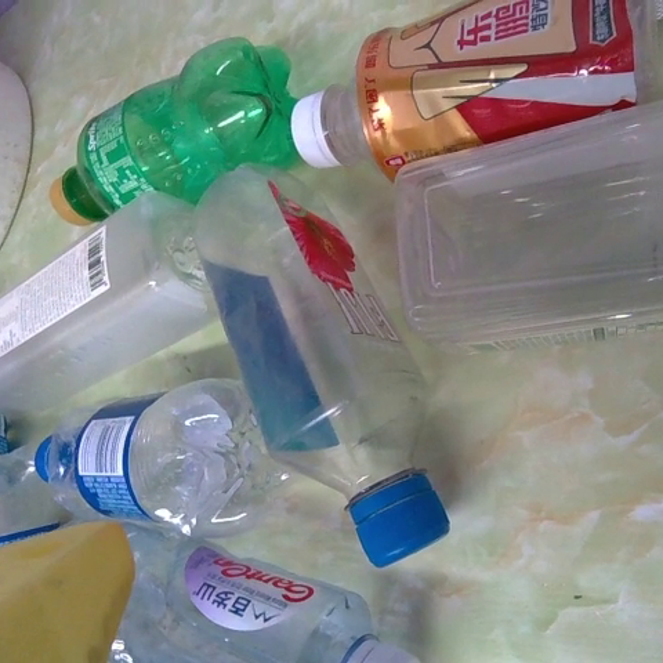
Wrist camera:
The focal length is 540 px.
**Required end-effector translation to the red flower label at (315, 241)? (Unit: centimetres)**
2.9cm left; 1.8cm up; 13.0cm forward

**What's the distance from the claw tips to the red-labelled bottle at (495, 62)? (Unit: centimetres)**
13.9cm

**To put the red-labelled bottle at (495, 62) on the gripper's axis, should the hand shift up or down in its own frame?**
up

